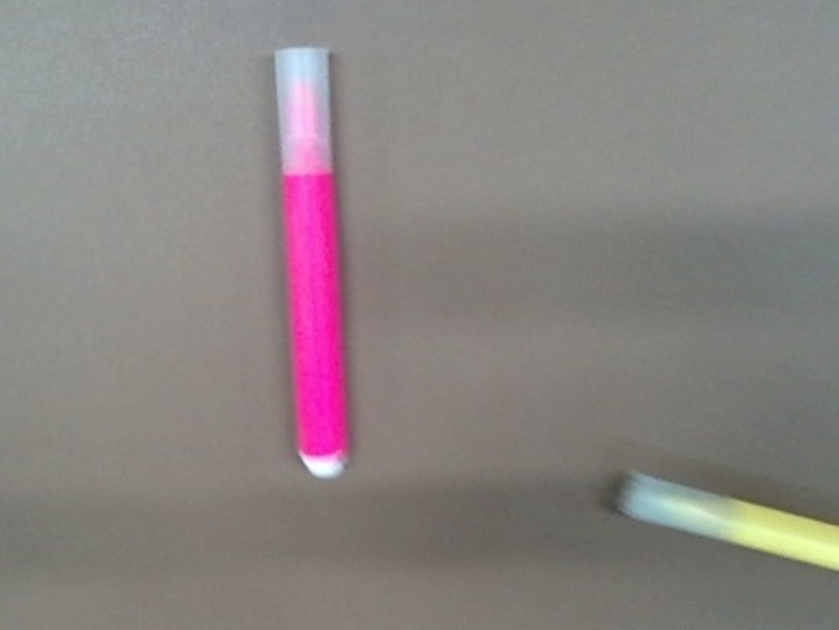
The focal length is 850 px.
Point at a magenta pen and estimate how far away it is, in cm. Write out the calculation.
Position in the image: (299, 70)
Edges: (300, 48), (324, 477)
Size in the image = √((324 - 300)² + (477 - 48)²) = 430 px
True size ≈ 13.5 cm
Depth = focal length × true size / size in the image = 850 × 13.5 / 430 = 26.7 cm
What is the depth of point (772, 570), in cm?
30.7
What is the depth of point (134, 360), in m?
0.29
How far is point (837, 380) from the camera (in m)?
0.28
